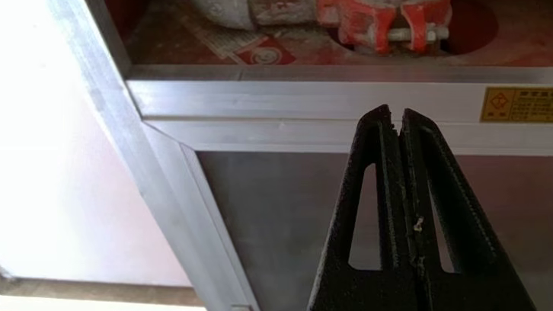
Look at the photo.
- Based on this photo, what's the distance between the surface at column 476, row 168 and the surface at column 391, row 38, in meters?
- 0.13 meters
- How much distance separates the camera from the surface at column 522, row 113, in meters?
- 0.34 meters
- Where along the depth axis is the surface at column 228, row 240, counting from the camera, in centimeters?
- 55 centimeters
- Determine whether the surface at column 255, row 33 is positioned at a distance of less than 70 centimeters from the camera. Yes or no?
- Yes
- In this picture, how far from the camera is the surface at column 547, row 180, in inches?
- 16 inches
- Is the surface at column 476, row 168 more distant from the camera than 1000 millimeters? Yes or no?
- No
